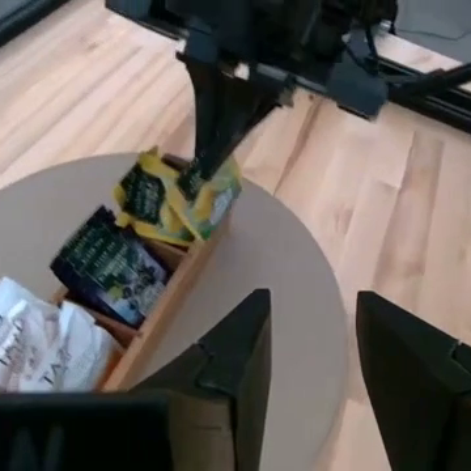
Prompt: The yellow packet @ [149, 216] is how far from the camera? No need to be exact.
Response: The camera depth at the yellow packet @ [149, 216] is 0.35 m.

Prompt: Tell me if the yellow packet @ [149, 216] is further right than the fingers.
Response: No.

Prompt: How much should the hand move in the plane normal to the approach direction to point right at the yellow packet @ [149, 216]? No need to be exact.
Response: To line the gripper up with the yellow packet @ [149, 216] in its own frame, it should move 0.12 m to the left and 0.05 m down.

